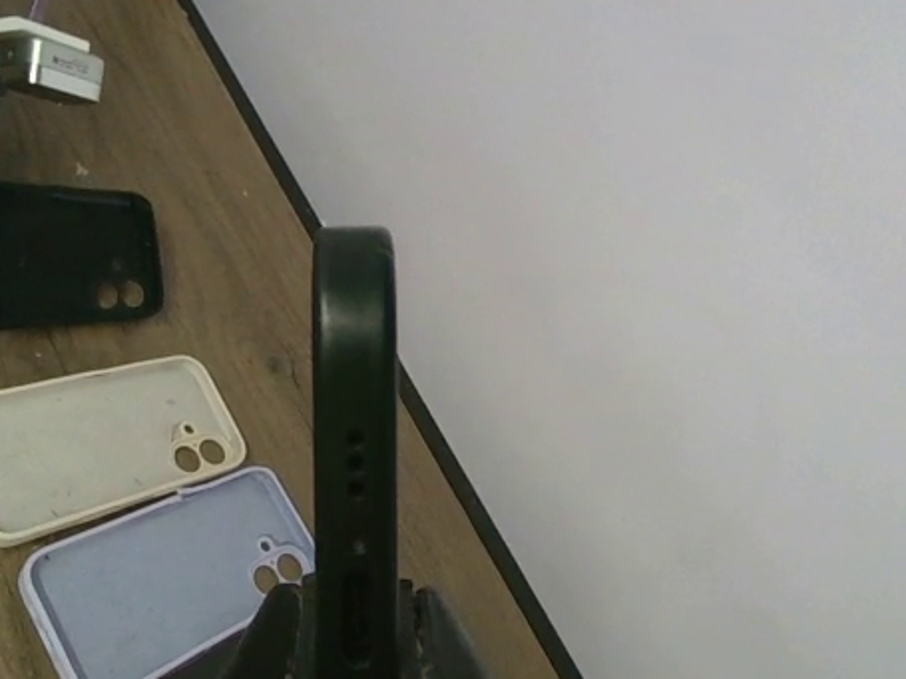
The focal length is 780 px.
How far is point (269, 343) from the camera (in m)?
0.517
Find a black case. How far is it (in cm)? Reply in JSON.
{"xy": [68, 255], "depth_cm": 43.9}
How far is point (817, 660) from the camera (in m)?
0.434
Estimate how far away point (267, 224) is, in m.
0.584
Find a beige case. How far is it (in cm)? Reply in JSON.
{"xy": [50, 454], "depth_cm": 38.3}
